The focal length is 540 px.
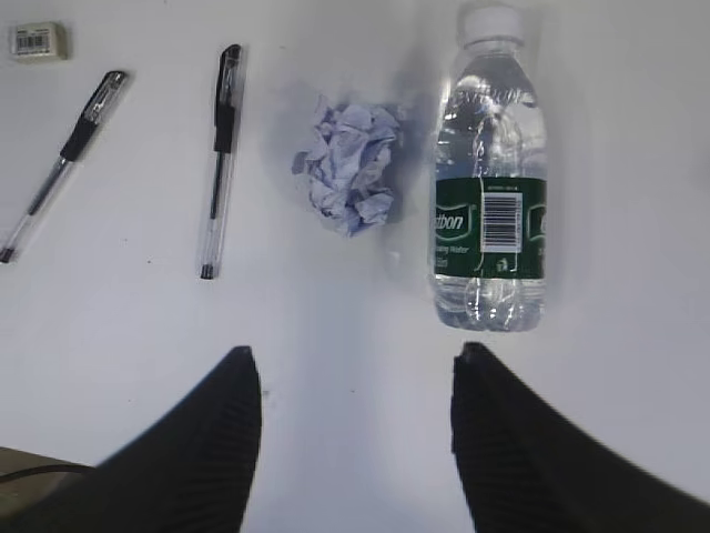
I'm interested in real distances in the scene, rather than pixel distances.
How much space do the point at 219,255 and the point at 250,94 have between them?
0.107 m

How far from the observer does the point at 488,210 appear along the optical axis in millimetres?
286

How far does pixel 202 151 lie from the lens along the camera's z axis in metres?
0.360

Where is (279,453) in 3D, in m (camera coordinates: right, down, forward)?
(-0.052, 0.137, 0.360)

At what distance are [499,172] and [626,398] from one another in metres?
0.168

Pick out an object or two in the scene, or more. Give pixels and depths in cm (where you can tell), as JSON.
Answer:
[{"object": "water bottle", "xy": [489, 178]}, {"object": "waste paper", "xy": [350, 163], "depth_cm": 29.3}]

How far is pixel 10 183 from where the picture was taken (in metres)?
0.374

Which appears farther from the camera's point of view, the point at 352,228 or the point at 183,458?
the point at 352,228

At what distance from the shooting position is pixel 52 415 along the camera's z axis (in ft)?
1.233

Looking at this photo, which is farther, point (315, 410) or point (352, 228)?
point (315, 410)

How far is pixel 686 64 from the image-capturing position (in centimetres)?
32.9

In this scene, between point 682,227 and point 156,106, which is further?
point 156,106

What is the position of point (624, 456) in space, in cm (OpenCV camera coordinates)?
(16.4, 13.0, 33.8)

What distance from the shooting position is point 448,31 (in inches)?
13.52

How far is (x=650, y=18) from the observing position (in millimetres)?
331

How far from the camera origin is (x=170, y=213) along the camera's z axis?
14.31 inches

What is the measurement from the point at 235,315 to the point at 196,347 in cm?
3.4

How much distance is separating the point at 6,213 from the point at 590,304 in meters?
0.390
